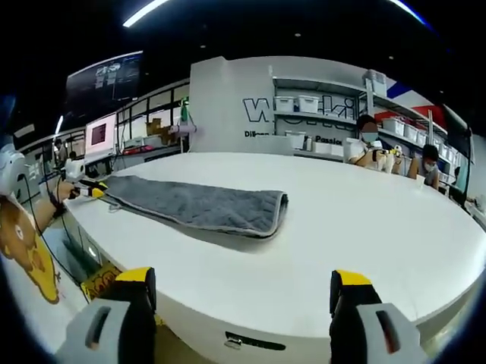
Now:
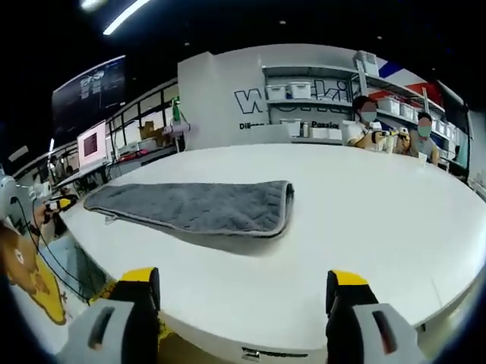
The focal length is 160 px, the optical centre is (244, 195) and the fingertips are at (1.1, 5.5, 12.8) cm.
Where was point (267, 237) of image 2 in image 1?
[260, 238]
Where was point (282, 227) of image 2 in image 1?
[274, 230]
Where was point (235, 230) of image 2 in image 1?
[233, 227]
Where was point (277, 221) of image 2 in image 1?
[270, 226]
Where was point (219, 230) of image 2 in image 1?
[218, 226]
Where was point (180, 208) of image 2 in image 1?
[184, 205]
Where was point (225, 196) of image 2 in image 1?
[226, 199]
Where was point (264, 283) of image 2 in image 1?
[254, 276]
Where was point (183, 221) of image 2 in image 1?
[186, 217]
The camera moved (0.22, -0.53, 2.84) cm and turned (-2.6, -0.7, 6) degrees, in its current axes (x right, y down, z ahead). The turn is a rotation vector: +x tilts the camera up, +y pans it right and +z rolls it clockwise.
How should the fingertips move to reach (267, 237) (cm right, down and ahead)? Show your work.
Same point in image 1: (260, 238)
Lens distortion: small
Corrected for the turn = (260, 238) rotated by (2.6, 0.7, -6) degrees = (266, 228)
Shift in y = 228 - 237 = -9 px, too small to triangulate
Depth by eye ≈ 19.7 cm
Right of the camera ≈ 3.0 cm
Down from the camera ≈ 5.4 cm
From the fingertips = (right, down, depth) - fingertips = (3.0, 5.4, 19.7) - (1.1, 5.5, 12.8) = (1.9, -0.1, 6.9) cm
Would the fingertips close on that exact spot? no
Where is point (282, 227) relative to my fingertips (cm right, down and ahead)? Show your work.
Same point in image 1: (274, 230)
Lens distortion: small
Corrected for the turn = (274, 230) rotated by (2.6, 0.7, -6) degrees = (279, 219)
Shift in y = 219 - 227 = -8 px, too small to triangulate
Depth by eye ≈ 20.2 cm
Right of the camera = (x - centre x) · depth / focal length = (282 - 244) · 20.2 / 160 = 4.8 cm
Down from the camera = (y - centre y) · depth / focal length = (227 - 195) · 20.2 / 160 = 4.0 cm
From the fingertips = (right, down, depth) - fingertips = (4.8, 4.0, 20.2) - (1.1, 5.5, 12.8) = (3.7, -1.5, 7.4) cm
Would the fingertips close on that exact spot? no
